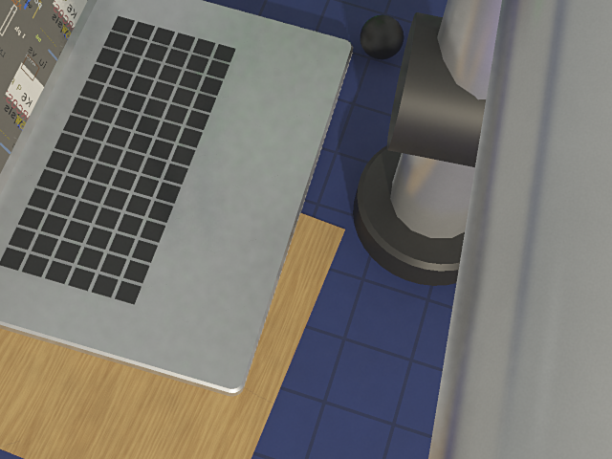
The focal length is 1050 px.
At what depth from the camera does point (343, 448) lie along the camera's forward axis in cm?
78.1

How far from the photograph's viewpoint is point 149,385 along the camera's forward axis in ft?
2.59

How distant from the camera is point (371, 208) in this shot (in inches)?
33.15

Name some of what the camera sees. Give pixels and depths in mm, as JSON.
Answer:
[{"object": "ball", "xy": [382, 36], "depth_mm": 928}, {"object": "laptop", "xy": [110, 171], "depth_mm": 861}]

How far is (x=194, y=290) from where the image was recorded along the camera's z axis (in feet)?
2.68

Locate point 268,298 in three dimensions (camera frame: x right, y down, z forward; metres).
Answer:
(-0.030, 0.054, 0.820)

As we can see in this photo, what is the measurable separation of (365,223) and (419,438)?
0.571 feet

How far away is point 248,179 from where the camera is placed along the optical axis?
0.87 m

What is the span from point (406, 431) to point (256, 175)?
244 mm

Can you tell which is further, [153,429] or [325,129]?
[325,129]

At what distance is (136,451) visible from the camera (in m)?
0.77

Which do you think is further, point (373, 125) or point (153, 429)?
point (373, 125)

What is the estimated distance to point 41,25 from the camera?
0.88m

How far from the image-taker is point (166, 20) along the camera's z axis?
0.94 m

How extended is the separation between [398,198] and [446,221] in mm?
43

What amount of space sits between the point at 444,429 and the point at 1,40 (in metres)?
0.64

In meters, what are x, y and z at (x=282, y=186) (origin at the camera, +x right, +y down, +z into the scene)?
(-0.019, -0.035, 0.870)
